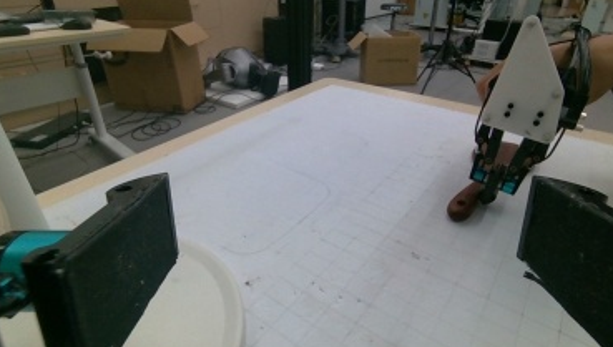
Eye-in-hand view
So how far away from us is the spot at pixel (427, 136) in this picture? 52.8 centimeters
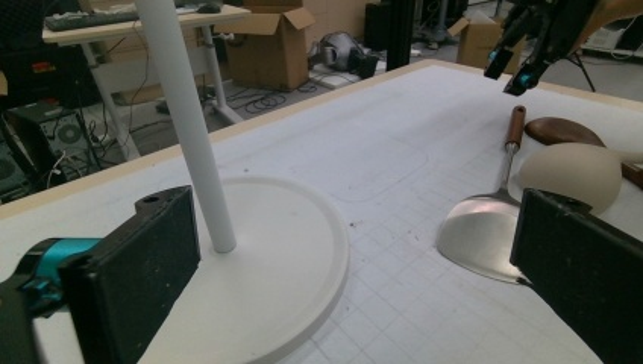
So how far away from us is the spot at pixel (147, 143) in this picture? 183.9 centimeters
